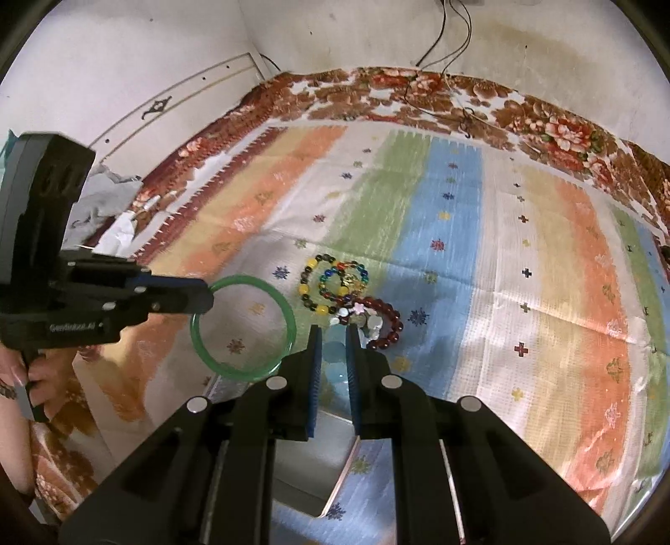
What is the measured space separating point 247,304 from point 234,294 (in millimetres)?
29

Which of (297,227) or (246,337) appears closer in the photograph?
(246,337)

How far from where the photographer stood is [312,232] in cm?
39.6

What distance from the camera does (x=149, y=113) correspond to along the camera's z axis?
642mm

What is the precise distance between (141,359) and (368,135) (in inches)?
25.90

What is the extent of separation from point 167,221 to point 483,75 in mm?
1118

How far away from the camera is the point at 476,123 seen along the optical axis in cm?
57.8

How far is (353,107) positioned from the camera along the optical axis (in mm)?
695

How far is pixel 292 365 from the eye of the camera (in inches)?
3.53

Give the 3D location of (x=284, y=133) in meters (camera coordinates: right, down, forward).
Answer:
(-0.140, -0.388, 0.643)

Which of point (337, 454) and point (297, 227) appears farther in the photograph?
point (297, 227)

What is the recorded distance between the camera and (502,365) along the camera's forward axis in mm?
234

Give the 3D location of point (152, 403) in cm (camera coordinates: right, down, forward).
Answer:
(-24.9, 17.9, 25.0)

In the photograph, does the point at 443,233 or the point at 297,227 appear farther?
the point at 297,227

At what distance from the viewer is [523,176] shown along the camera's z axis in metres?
0.421

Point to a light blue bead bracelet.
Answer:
(335, 360)

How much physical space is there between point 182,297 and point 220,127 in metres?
0.893

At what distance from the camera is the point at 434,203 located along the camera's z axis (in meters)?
0.396
